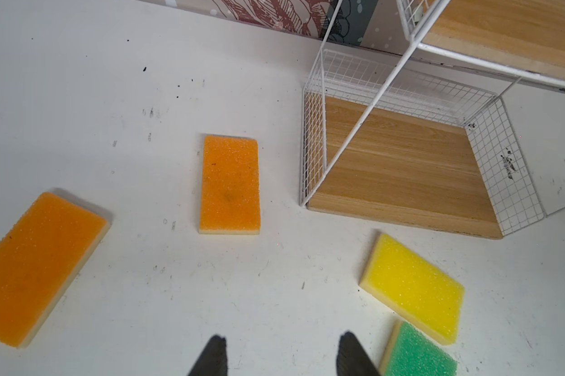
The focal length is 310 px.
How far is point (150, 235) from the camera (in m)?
0.331
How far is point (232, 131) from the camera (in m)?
0.424
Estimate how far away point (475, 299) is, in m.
0.391
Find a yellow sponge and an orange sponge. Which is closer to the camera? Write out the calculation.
Yellow sponge: pixel (402, 279), depth ≈ 35.8 cm
Orange sponge: pixel (7, 296), depth ≈ 25.9 cm
Compare the depths: 25.9 < 35.8
Closer to the camera: orange sponge
